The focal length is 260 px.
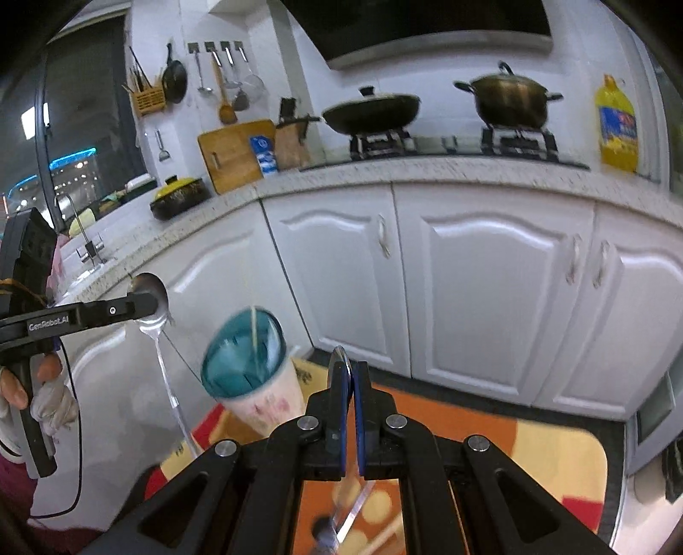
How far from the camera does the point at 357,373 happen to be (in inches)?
4.35

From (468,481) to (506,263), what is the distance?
546mm

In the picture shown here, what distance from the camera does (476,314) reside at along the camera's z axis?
604 millimetres

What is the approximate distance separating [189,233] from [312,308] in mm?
524

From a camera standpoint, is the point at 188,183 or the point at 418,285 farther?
the point at 188,183

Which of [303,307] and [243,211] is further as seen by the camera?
[303,307]

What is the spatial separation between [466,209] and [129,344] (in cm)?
84.9

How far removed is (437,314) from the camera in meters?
0.674

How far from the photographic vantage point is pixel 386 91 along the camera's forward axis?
2.693 ft

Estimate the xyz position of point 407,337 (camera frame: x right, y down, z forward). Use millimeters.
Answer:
(196, 105, 792)

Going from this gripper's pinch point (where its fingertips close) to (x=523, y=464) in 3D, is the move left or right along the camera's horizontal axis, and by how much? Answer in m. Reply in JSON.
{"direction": "right", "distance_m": 0.208}

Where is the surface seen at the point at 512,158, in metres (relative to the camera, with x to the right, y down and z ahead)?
(0.334, -0.288, 0.384)

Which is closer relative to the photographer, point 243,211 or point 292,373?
point 292,373

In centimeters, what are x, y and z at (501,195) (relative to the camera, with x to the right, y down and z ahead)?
(30.2, -20.7, 40.9)

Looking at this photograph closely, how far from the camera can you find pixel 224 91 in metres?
0.765

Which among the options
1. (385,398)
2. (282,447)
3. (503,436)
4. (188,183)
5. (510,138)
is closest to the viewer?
(282,447)

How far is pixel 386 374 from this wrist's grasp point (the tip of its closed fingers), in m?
0.889

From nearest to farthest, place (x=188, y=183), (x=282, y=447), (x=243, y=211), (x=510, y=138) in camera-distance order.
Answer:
(x=282, y=447) → (x=510, y=138) → (x=243, y=211) → (x=188, y=183)

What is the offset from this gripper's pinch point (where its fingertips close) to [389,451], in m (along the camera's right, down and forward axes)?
(0.013, 0.009, -0.058)

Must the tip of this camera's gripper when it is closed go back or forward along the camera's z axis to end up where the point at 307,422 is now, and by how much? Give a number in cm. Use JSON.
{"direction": "back", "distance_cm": 5.0}

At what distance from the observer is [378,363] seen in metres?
0.948

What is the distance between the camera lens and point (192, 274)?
63.5cm

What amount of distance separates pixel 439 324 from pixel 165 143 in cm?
134.5

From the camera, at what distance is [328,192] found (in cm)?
62.6

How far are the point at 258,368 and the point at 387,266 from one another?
441 millimetres

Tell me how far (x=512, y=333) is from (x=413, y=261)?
1.045ft

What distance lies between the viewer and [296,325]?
103.6 cm
